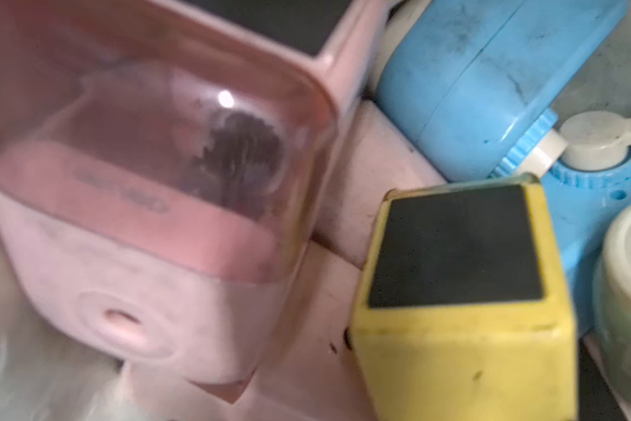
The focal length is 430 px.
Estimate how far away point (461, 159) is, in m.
0.162
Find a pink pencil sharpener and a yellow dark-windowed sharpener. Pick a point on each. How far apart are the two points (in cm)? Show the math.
Pink pencil sharpener: pixel (160, 35), depth ≈ 6.4 cm
Yellow dark-windowed sharpener: pixel (464, 337), depth ≈ 8.4 cm
Gap across the image ≈ 6.9 cm
Depth gap = 8.4 - 6.4 = 2.0 cm
Distance = sqrt(gap across the image^2 + depth gap^2) = sqrt(6.9^2 + 2.0^2) = 7.2 cm
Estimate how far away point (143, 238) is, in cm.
7.3
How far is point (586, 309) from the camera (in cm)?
16.5
